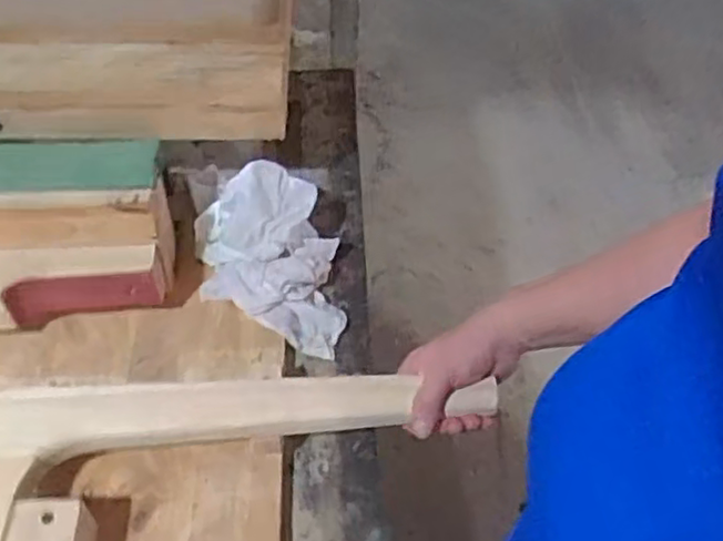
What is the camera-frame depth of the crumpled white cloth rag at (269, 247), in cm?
77.1
